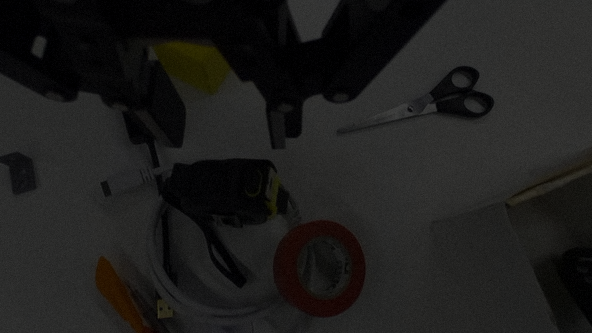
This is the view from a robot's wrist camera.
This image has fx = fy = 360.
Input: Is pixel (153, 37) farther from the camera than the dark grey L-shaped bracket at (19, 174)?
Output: No
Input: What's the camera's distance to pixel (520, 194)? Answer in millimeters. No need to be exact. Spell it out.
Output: Two hundred five millimetres
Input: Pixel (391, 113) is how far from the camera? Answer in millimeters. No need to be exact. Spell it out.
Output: Three hundred nineteen millimetres
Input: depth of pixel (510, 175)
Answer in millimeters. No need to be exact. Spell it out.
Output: Three hundred fifteen millimetres
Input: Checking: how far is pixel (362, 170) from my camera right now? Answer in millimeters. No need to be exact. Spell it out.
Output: Three hundred five millimetres
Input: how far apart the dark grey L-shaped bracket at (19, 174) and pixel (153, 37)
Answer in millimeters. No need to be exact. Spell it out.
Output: Two hundred sixty-five millimetres
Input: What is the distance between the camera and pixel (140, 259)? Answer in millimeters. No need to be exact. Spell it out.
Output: Two hundred seventy-one millimetres
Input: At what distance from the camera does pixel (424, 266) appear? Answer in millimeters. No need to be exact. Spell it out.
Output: Two hundred eighty-six millimetres
